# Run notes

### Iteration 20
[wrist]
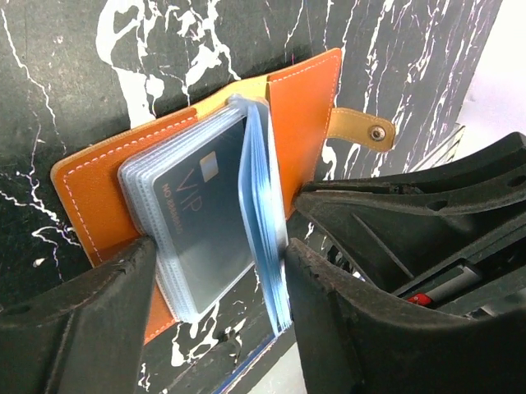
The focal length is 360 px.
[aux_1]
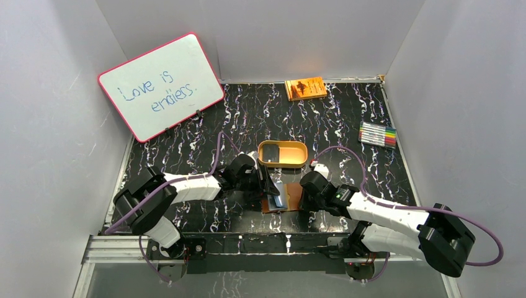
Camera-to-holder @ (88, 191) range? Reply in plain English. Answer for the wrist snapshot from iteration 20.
About 0.113 m from the camera.
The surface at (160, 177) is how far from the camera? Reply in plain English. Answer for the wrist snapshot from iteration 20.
It's roughly 0.123 m from the lens.

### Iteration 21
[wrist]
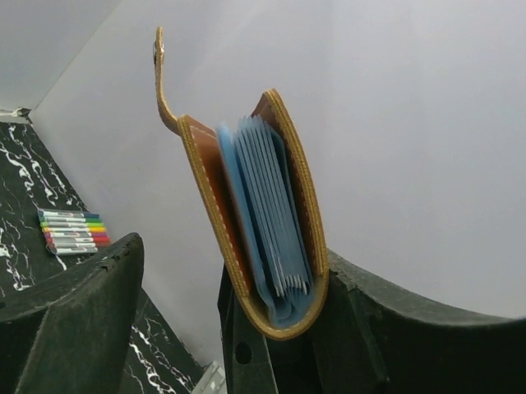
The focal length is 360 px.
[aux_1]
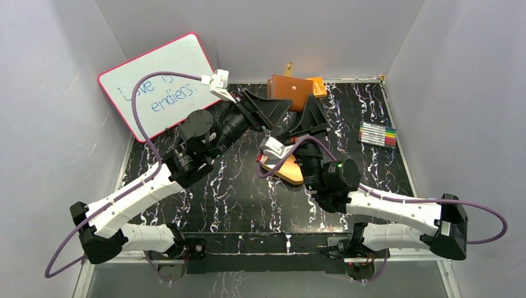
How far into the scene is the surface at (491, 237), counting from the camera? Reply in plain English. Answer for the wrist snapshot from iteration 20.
The surface at (491, 237) sits about 0.175 m away.
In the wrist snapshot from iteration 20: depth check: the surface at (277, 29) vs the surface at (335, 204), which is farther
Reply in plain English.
The surface at (335, 204) is more distant.
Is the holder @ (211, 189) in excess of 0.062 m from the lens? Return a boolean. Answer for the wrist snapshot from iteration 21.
True
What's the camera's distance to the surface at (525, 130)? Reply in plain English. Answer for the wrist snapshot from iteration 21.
The camera is 0.565 m from the surface at (525, 130).
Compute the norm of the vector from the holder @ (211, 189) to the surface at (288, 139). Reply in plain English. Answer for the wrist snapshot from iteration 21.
Somewhere around 0.026 m.
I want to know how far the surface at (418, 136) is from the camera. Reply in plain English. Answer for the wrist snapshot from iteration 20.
Roughly 0.433 m from the viewpoint.
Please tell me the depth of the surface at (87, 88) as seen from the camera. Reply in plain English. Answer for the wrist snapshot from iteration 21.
Its depth is about 0.777 m.
